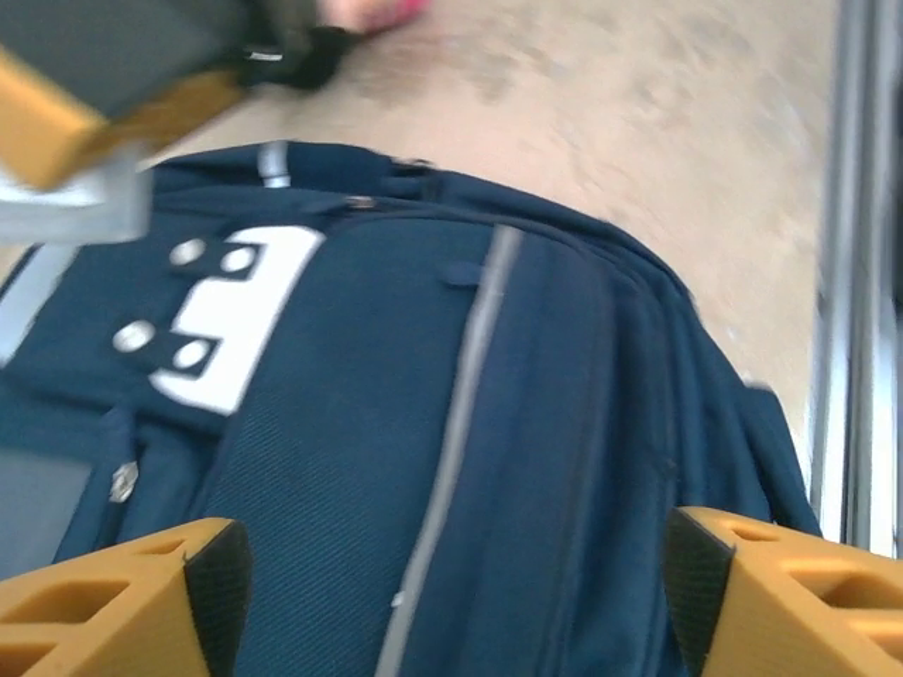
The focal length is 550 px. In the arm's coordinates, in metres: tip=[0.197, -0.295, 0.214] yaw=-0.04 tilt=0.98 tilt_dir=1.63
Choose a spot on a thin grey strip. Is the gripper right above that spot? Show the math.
Thin grey strip: at (505, 240)
Spot straight below the gripper: (508, 597)
Gap right in the image ≈ 0.007 m
Gap up in the image ≈ 0.154 m
Image right, in the arm's axes = (cos(yaw), sin(yaw)) = (cos(-0.04), sin(-0.04)) = (0.999, -0.040)
Image up, in the arm's axes = (-sin(yaw), cos(yaw)) = (0.040, 0.999)
Move = gap right × image right + gap up × image up = 0.007 × (0.999, -0.040) + 0.154 × (0.040, 0.999) = (0.013, 0.154) m
Goal = tip + move = (0.197, -0.295) + (0.013, 0.154) = (0.210, -0.141) m
Length of the move = √(0.013² + 0.154²) = 0.155 m
Lined up (within 0.02 m)? 0.155 ≥ 0.02, so no
